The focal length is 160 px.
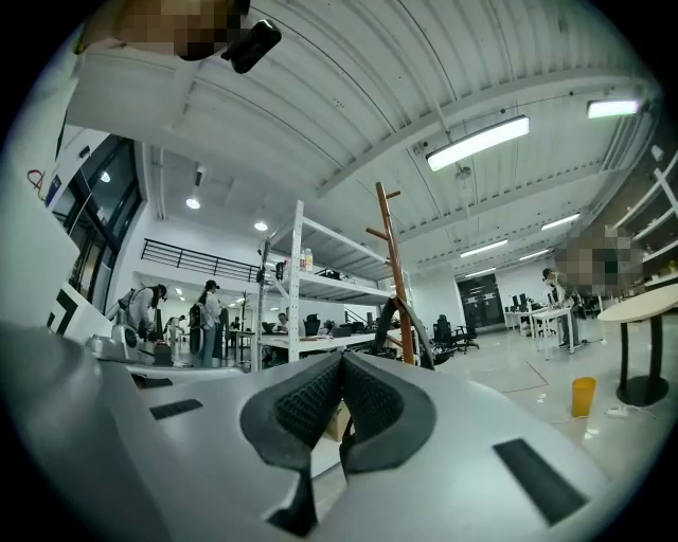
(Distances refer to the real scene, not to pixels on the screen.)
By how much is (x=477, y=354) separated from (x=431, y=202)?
3861 mm

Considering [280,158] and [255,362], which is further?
[280,158]

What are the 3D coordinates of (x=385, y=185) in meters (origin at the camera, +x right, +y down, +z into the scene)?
(0.616, -1.188, 2.018)

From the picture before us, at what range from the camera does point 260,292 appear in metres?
1.256

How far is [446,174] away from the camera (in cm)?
174.1

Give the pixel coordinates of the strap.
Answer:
(415, 323)

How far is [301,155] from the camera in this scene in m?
1.541

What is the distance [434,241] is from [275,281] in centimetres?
368.7

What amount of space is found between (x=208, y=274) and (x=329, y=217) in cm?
427.5

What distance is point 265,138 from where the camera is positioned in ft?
4.225

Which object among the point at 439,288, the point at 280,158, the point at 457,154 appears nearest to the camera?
the point at 457,154

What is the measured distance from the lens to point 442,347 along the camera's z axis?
2286mm

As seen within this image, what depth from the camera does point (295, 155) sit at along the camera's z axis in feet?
5.013

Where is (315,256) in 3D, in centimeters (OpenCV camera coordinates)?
(-26.9, -15.6, 167.7)

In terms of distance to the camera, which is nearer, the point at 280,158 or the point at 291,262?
the point at 291,262

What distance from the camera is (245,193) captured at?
7.057ft

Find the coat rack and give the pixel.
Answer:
(392, 270)

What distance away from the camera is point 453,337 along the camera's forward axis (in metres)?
4.025

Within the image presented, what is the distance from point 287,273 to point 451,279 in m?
5.216
